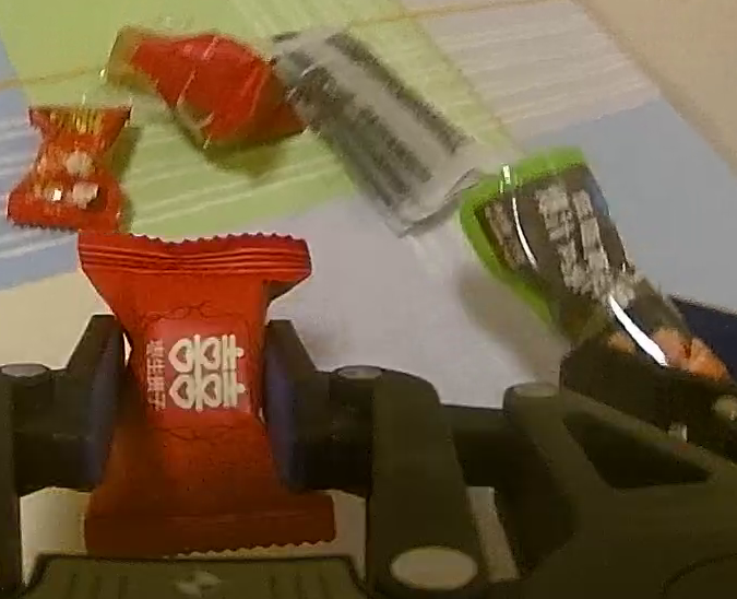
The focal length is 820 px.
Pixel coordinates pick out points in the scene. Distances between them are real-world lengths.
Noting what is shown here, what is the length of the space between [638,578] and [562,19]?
37.6cm

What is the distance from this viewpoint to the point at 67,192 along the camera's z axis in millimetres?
223

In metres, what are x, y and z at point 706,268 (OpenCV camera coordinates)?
(0.148, -0.007, 0.334)

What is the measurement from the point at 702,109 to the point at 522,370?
204 millimetres

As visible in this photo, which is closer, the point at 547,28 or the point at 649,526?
the point at 649,526

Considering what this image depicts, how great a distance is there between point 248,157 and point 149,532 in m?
0.168

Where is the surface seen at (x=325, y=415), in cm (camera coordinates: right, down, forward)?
(-0.5, 1.5, 10.6)

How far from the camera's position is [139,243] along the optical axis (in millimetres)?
151

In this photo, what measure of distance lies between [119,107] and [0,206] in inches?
2.32

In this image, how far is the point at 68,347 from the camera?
8.41 inches

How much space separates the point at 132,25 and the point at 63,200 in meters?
0.081

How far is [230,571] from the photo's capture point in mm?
66

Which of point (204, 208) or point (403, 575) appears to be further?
point (204, 208)

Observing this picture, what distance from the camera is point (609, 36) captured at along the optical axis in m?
0.406

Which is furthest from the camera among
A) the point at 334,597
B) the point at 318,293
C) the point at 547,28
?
the point at 547,28

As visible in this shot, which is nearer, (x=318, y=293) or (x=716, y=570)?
(x=716, y=570)

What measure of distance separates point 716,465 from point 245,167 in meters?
0.210

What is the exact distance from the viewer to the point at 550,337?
280 millimetres

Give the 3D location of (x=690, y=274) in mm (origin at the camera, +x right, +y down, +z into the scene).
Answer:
(137, -5, 327)

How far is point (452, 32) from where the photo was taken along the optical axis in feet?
1.163

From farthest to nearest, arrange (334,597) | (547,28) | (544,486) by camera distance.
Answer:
(547,28), (544,486), (334,597)

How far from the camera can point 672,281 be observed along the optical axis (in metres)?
0.320

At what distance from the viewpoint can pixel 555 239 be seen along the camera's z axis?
21.6 cm
